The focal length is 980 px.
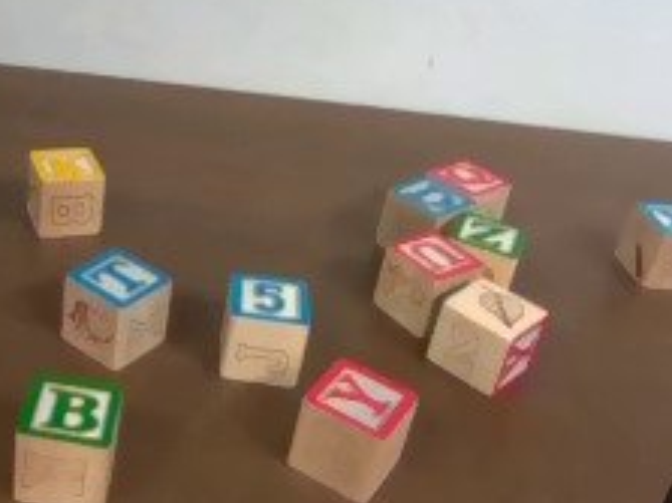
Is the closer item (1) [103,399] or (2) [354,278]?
(1) [103,399]

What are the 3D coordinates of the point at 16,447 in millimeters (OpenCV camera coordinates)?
(-100, 62, 298)

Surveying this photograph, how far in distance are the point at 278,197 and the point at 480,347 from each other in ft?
0.51

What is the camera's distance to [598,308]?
1.598ft

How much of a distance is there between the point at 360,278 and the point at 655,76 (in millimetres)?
283

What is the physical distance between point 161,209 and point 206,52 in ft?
0.55

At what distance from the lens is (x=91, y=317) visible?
1.206ft

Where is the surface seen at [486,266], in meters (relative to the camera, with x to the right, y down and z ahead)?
(0.060, 0.006, 0.436)

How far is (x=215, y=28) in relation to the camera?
604 mm

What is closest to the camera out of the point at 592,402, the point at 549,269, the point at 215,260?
the point at 592,402

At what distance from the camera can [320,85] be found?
0.63 m

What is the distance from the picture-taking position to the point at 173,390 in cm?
37.3

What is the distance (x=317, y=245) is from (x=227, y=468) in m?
0.16

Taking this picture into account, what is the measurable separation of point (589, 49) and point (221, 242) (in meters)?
0.29

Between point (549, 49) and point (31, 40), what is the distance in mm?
319

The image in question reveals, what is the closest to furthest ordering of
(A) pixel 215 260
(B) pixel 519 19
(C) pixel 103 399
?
(C) pixel 103 399 → (A) pixel 215 260 → (B) pixel 519 19

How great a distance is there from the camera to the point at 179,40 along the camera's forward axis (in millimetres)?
605

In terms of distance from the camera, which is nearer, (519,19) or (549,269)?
(549,269)

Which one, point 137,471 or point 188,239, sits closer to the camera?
point 137,471

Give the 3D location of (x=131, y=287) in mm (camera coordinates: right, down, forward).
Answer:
(-79, 14, 370)

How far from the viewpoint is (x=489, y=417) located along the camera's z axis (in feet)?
1.32

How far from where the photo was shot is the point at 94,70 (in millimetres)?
610

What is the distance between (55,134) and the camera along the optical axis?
0.53 metres
